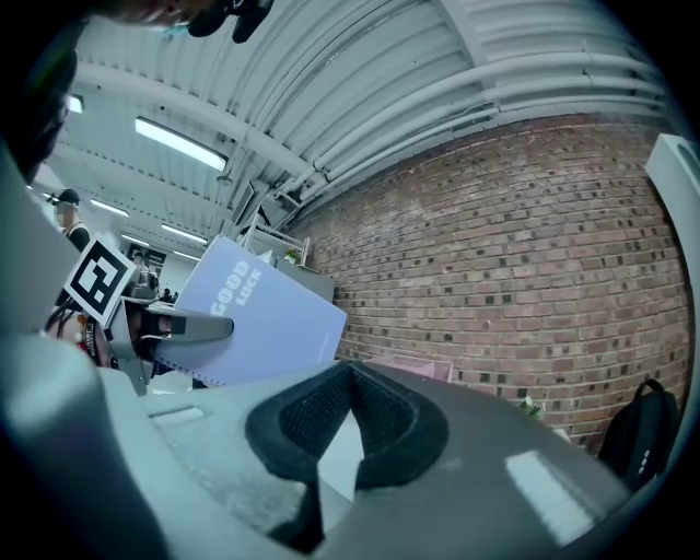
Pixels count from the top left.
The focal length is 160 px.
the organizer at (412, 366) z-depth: 78cm.
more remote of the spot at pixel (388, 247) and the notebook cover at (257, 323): The spot at pixel (388, 247).
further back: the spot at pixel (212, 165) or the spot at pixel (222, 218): The spot at pixel (222, 218).
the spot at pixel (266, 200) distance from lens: 195cm.
